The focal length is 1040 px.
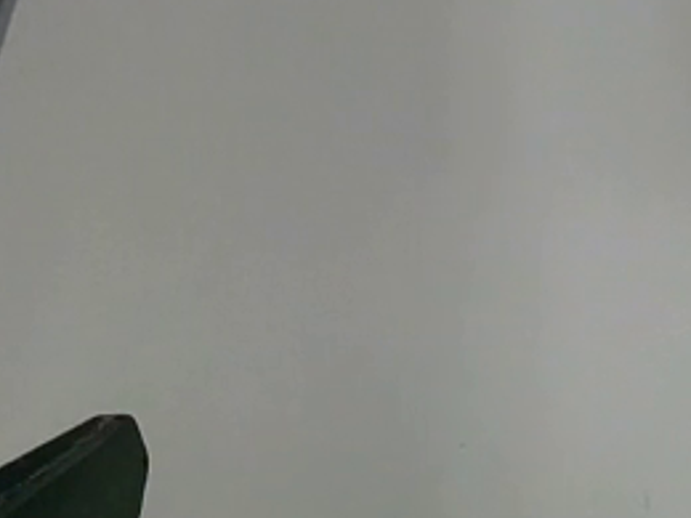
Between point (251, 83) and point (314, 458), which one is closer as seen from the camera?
point (314, 458)

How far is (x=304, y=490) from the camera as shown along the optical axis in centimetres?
45.9

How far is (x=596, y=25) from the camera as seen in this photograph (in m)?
0.632

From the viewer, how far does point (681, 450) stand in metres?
0.460

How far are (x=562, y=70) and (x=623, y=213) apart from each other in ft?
0.365

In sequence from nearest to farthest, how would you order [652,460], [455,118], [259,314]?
[652,460] → [259,314] → [455,118]

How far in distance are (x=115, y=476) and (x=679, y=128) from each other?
502 mm

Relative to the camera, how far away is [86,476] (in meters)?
0.129

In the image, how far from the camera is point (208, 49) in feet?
2.083

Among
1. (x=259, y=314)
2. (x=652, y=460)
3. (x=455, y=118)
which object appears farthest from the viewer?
(x=455, y=118)

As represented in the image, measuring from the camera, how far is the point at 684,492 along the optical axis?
0.448 meters

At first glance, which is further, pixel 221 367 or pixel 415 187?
pixel 415 187

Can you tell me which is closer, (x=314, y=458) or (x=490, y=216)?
(x=314, y=458)

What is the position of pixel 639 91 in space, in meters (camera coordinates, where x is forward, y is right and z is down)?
(0.597, 0.171, -0.097)

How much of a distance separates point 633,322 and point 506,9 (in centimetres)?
23.7

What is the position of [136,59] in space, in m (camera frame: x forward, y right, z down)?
(0.631, -0.122, -0.117)

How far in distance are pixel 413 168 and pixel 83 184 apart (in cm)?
17.8

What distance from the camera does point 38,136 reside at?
1.964 ft

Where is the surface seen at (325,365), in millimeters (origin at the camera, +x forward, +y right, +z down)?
(497, -9, 51)

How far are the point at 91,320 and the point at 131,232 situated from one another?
56 millimetres

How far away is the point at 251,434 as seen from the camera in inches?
18.80

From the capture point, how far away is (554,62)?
61.4cm

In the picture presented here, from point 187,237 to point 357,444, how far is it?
150mm
